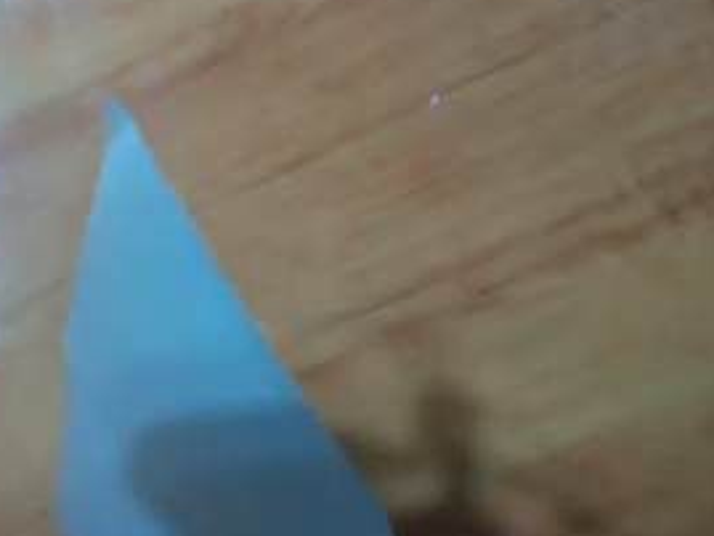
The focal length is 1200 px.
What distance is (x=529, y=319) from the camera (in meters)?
0.608

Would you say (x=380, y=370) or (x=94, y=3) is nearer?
(x=94, y=3)

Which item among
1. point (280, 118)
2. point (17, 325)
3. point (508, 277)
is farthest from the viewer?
point (508, 277)

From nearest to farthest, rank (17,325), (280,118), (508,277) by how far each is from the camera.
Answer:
(17,325) → (280,118) → (508,277)

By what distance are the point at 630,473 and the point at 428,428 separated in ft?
0.363

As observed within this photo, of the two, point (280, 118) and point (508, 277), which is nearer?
point (280, 118)

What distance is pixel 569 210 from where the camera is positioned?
612 millimetres

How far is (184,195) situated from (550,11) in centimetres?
20.0

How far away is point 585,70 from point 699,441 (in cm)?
19.7

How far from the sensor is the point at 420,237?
58.8 cm

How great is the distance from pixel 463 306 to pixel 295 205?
9.8 cm

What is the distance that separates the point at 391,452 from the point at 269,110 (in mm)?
176

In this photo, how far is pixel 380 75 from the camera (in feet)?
1.897

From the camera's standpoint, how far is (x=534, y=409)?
0.611 meters

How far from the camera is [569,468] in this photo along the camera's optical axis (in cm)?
61.9

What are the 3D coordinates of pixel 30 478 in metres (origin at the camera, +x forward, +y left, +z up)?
(0.534, 0.149, -0.097)

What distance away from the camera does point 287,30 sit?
1.846ft

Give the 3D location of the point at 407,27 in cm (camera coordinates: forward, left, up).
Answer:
(58.1, -2.3, 11.3)

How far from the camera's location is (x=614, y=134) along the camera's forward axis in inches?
24.31

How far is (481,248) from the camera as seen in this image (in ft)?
1.963

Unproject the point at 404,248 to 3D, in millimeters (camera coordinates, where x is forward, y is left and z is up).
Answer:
(586, -23, 9)

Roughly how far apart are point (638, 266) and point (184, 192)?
23.3 centimetres

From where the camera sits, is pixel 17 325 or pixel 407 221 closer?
pixel 17 325
